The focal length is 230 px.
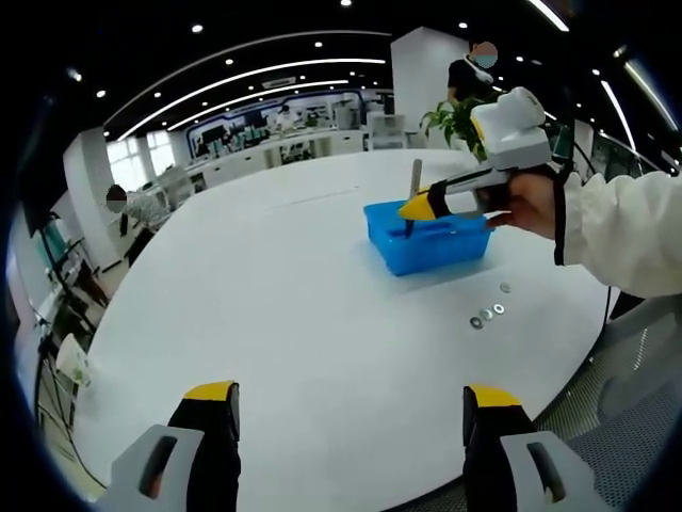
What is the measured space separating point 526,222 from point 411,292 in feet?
0.511

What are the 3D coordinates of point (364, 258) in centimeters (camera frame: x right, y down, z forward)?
(1.5, -2.6, 31.4)

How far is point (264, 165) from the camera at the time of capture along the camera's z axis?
2239mm

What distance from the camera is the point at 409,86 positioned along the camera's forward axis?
2.409m

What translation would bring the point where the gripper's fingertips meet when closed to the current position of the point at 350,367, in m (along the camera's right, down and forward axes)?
(-0.007, 0.023, 0.077)

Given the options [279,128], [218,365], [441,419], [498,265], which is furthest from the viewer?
[279,128]

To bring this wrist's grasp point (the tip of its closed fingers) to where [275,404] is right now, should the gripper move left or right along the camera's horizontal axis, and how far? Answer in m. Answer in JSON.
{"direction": "left", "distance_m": 0.072}

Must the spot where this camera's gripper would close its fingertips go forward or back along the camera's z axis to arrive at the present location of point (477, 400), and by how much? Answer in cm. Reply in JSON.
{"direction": "back", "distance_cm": 3.5}

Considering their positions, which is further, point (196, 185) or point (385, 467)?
point (196, 185)

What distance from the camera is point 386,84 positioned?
4.065 meters

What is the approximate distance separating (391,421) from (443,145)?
2.956 meters

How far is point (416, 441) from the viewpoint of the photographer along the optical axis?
13.5 centimetres

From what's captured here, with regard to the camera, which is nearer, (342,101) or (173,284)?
(173,284)

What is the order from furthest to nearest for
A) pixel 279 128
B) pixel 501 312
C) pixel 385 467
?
pixel 279 128
pixel 501 312
pixel 385 467

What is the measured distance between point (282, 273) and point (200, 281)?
15.3 centimetres

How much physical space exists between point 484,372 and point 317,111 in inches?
234.65

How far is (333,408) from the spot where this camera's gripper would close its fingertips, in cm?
7.2

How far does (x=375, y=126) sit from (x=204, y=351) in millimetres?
2888

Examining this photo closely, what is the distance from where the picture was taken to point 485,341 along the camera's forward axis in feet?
0.637

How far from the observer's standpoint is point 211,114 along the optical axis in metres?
3.589

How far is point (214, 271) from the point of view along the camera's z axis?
32.3cm

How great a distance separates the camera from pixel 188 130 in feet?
11.677

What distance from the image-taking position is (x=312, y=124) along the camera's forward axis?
14.655ft

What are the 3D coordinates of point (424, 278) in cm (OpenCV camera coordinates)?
(8.8, 0.2, 27.2)

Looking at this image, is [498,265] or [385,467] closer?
[385,467]

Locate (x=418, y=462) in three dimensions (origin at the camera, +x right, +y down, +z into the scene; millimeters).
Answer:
(48, 138, 121)

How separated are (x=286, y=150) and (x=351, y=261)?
444.3 cm
